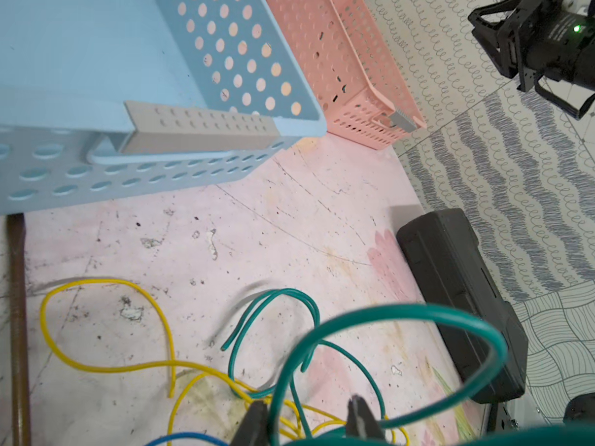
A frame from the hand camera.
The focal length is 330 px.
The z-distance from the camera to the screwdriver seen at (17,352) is 12 cm.
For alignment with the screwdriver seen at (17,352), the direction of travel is left.
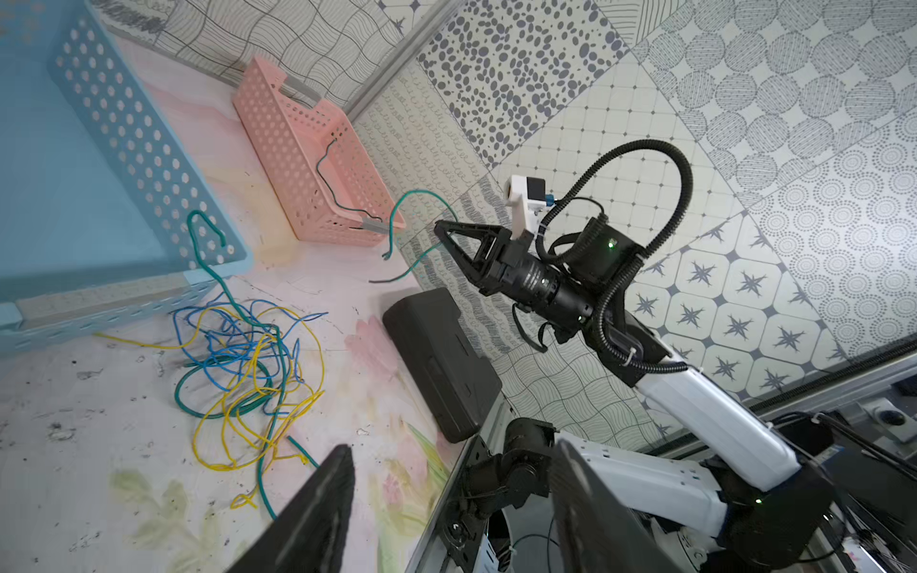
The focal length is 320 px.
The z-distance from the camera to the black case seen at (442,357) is 52 cm.
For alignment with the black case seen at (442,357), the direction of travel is left.
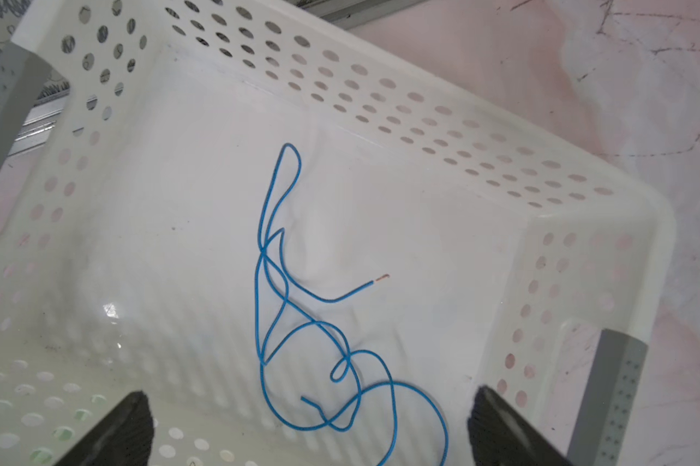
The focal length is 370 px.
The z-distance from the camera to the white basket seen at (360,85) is 19 cm.
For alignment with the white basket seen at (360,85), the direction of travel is right.
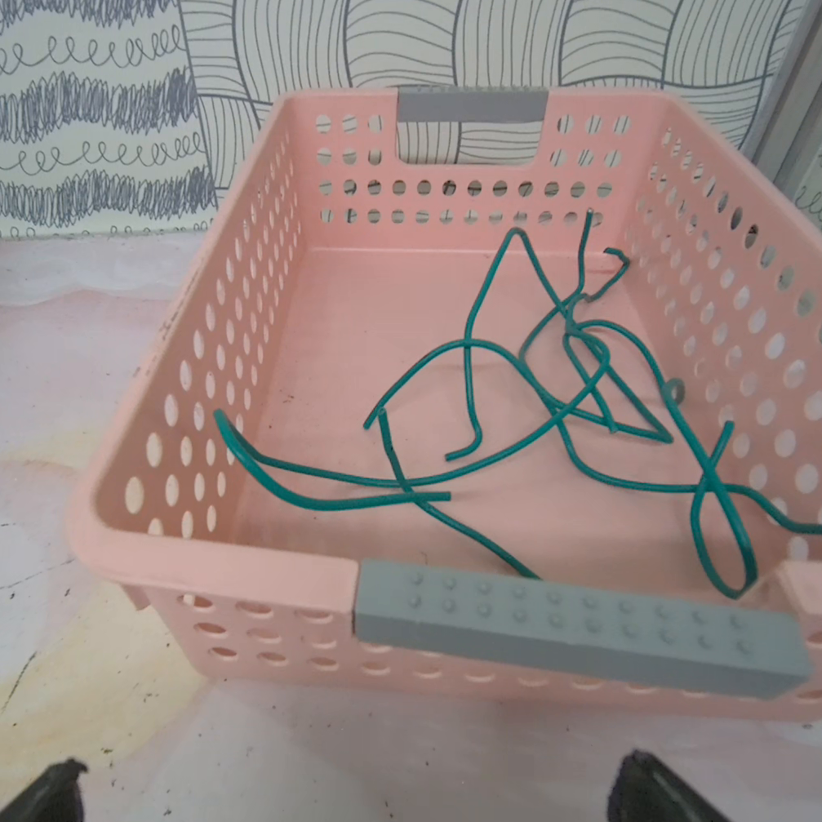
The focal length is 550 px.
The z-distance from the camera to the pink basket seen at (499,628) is 10 cm.
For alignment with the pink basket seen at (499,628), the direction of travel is right.
